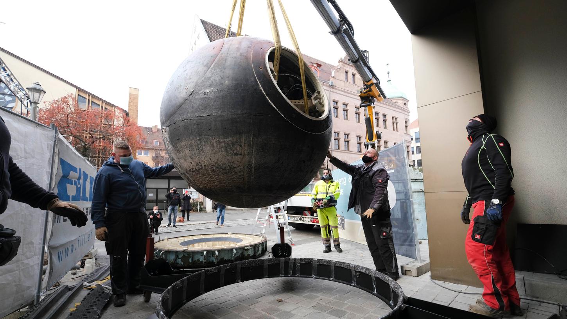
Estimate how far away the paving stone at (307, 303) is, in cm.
326.2
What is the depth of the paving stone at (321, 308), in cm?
312.5
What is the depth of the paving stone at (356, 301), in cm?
328.8
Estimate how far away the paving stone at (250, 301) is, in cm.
335.7
